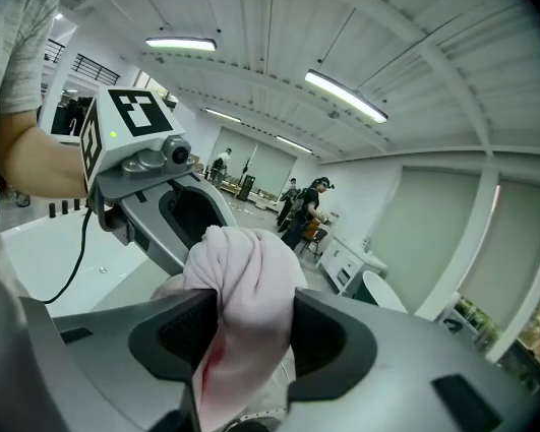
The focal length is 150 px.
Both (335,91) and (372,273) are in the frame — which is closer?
(335,91)

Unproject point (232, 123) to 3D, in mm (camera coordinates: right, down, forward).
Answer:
(-1218, -3136, 4574)

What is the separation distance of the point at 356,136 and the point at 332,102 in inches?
44.71

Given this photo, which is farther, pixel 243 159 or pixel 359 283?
pixel 243 159

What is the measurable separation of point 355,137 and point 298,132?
61.75 inches

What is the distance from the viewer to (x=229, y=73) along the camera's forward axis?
1.971m

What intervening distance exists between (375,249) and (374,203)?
893 millimetres

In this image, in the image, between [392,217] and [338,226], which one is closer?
[392,217]

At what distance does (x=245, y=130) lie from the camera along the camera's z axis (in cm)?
470.0

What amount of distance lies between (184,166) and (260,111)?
4405mm

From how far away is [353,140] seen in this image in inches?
125.16

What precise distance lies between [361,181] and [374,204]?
841mm

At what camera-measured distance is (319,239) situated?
3.487 m

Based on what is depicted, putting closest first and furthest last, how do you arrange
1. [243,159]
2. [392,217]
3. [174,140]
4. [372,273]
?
[174,140] < [372,273] < [392,217] < [243,159]

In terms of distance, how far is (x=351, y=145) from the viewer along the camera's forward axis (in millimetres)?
3489

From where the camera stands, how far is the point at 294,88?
6.975 ft

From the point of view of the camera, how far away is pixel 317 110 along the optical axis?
90.62 inches

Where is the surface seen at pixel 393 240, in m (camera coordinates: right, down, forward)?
(2.050, 0.407, 2.209)

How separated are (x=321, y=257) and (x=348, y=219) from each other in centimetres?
110.9

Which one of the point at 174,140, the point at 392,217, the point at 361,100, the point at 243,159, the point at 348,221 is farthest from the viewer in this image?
the point at 243,159

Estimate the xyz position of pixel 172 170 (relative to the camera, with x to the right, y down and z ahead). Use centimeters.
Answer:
(-9.3, -4.4, 12.5)

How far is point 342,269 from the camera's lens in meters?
2.340

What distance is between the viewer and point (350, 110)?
216.4 centimetres
